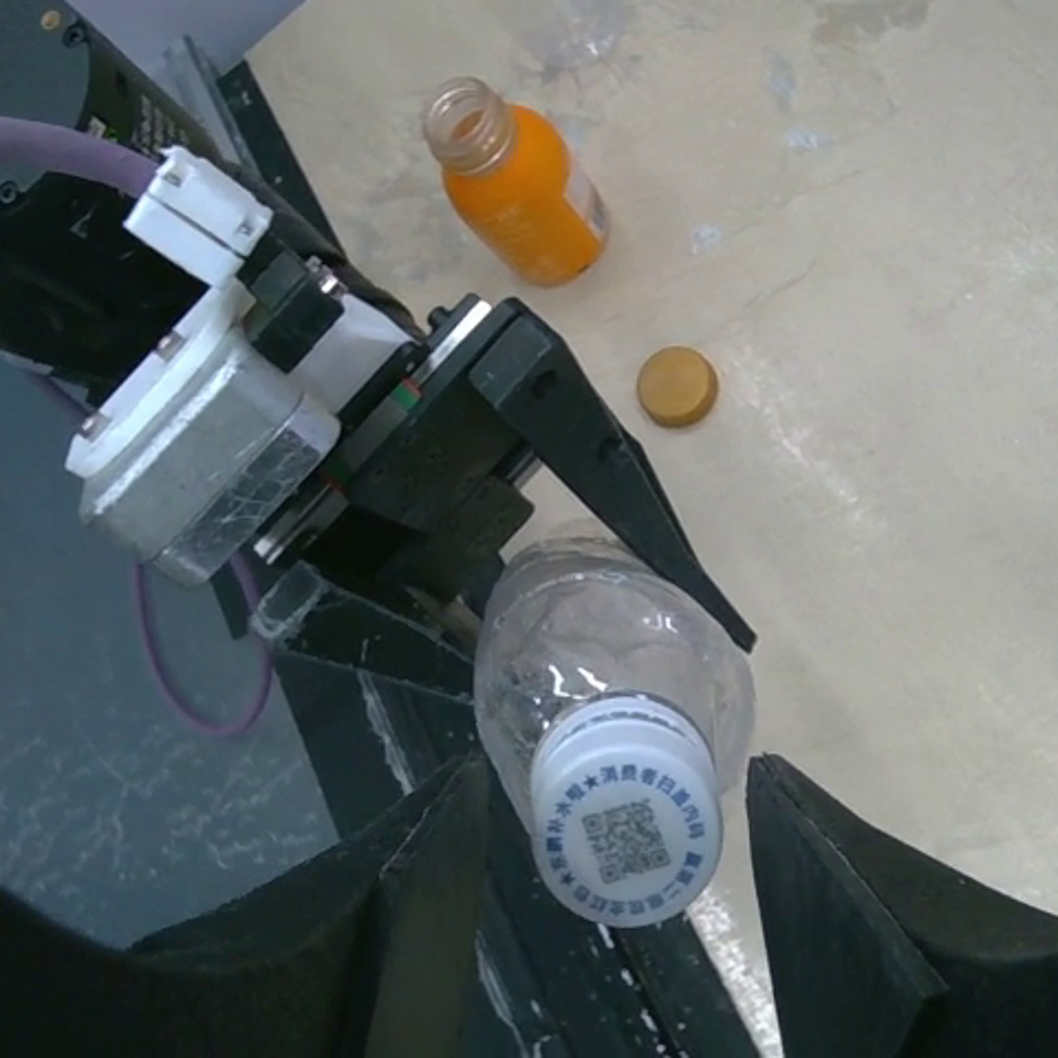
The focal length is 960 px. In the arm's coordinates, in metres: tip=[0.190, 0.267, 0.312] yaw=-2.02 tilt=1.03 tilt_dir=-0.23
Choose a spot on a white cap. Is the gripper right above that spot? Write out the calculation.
White cap: at (624, 776)
Spot straight below the gripper: (616, 776)
Offset right in the image: about 0.006 m
Offset up in the image: about -0.001 m
Image right, in the arm's axes = (cos(yaw), sin(yaw)) = (cos(-2.02), sin(-2.02)) = (-0.434, -0.901)
Image up, in the arm's axes = (-sin(yaw), cos(yaw)) = (0.901, -0.434)
Move = offset right * image right + offset up * image up = 0.006 * (-0.434, -0.901) + (-0.001) * (0.901, -0.434) = (-0.004, -0.005) m
Target = tip + move = (0.190, 0.267) + (-0.004, -0.005) = (0.186, 0.262) m
Distance to move = sqrt((-0.004)^2 + (-0.005)^2) = 0.006 m
Lined up (within 0.02 m)? 0.006 < 0.02, so yes
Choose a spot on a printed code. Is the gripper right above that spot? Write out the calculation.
Printed code: at (624, 836)
Spot straight below the gripper: (616, 776)
Offset right in the image: about 0.003 m
Offset up in the image: about -0.009 m
Image right, in the arm's axes = (cos(yaw), sin(yaw)) = (cos(-2.02), sin(-2.02)) = (-0.434, -0.901)
Image up, in the arm's axes = (-sin(yaw), cos(yaw)) = (0.901, -0.434)
Move = offset right * image right + offset up * image up = 0.003 * (-0.434, -0.901) + (-0.009) * (0.901, -0.434) = (-0.009, 0.001) m
Target = tip + move = (0.190, 0.267) + (-0.009, 0.001) = (0.181, 0.268) m
Distance to move = sqrt((-0.009)^2 + 0.001^2) = 0.009 m
Lined up (within 0.02 m)? 0.009 < 0.02, so yes
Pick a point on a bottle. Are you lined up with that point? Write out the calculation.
Bottle: at (571, 633)
Spot straight below the gripper: (616, 776)
Offset right in the image: about -0.022 m
Offset up in the image: about 0.028 m
Image right, in the arm's axes = (cos(yaw), sin(yaw)) = (cos(-2.02), sin(-2.02)) = (-0.434, -0.901)
Image up, in the arm's axes = (-sin(yaw), cos(yaw)) = (0.901, -0.434)
Move = offset right * image right + offset up * image up = -0.022 * (-0.434, -0.901) + 0.028 * (0.901, -0.434) = (0.035, 0.008) m
Target = tip + move = (0.190, 0.267) + (0.035, 0.008) = (0.225, 0.275) m
Distance to move = sqrt(0.035^2 + 0.008^2) = 0.036 m
Lined up (within 0.02 m)? 0.036 >= 0.02, so no
